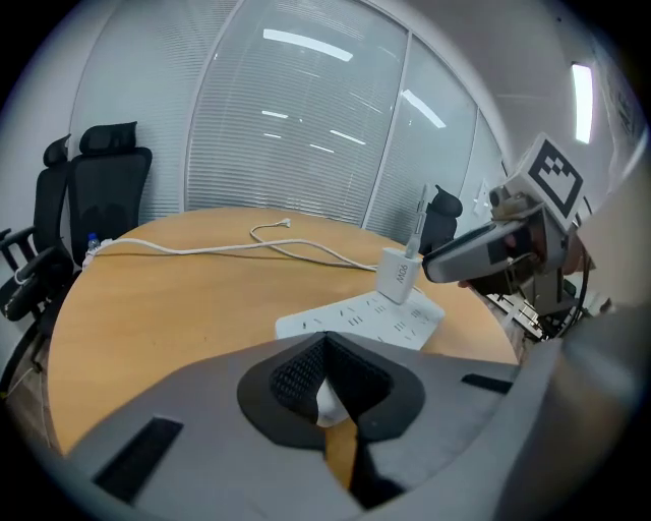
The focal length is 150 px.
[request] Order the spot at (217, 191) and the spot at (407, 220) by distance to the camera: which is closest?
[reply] The spot at (217, 191)
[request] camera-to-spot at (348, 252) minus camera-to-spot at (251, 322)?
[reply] ~9.9 inches
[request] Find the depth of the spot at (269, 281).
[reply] ~7.9 inches
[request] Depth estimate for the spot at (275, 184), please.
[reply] ~28.8 inches
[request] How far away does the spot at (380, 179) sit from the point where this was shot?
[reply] ~34.4 inches
